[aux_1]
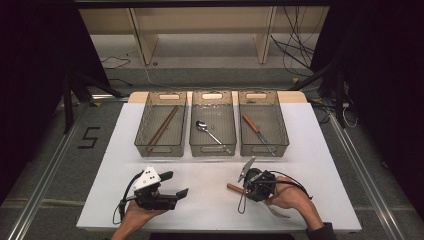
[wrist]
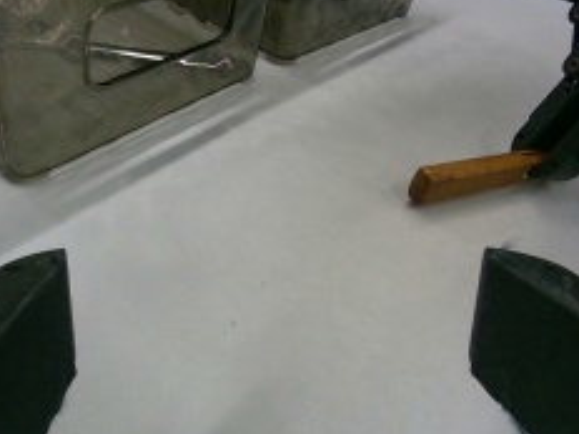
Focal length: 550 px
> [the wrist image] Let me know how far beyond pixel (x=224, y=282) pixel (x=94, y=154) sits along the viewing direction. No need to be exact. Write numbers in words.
four centimetres
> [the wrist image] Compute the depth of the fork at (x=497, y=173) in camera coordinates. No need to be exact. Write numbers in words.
twenty-six centimetres
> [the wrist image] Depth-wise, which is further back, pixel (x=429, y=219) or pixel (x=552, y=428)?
pixel (x=429, y=219)
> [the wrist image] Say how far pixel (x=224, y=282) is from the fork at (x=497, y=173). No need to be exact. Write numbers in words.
fourteen centimetres
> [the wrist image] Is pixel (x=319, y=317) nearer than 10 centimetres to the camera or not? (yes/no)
no
